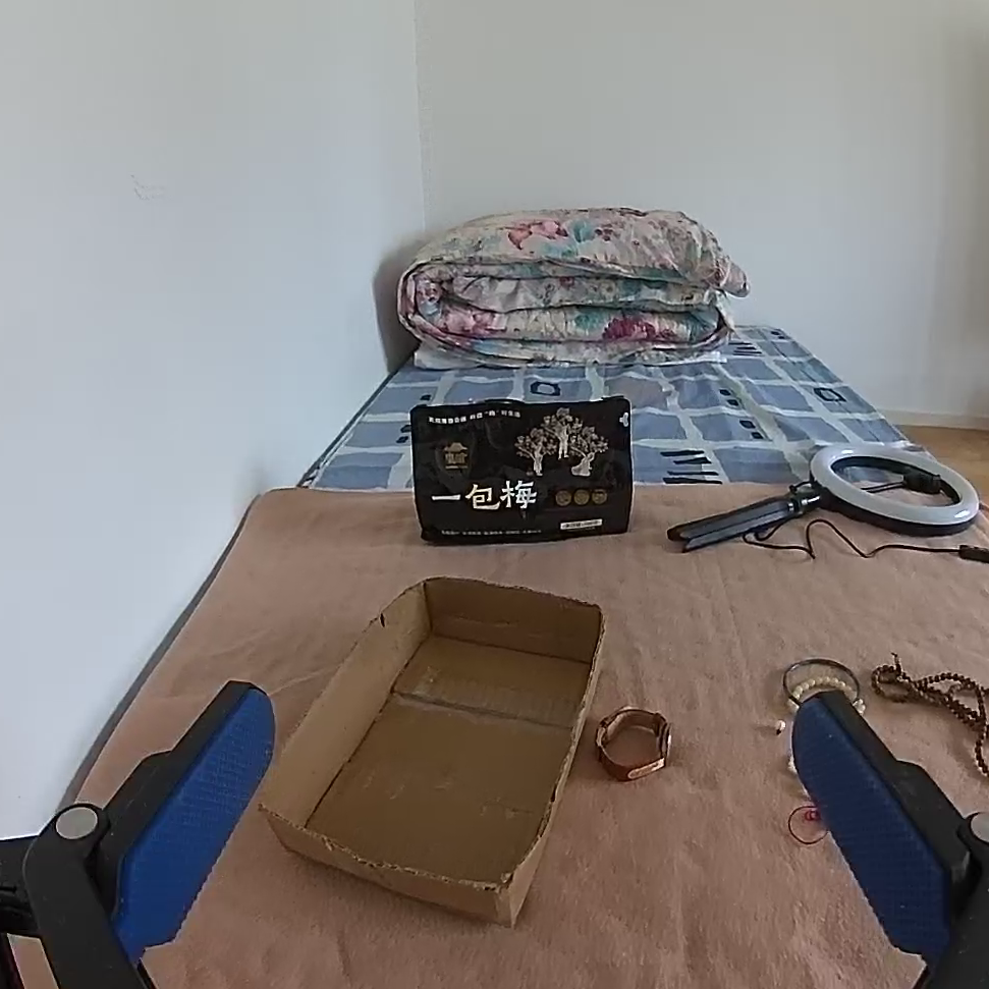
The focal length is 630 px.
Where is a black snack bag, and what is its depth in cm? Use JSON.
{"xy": [500, 470], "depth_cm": 66.1}
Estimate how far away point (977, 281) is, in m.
1.537
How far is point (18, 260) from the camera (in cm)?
32.7
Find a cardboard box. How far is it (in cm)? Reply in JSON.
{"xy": [421, 777], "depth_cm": 41.1}
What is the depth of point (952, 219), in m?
1.454
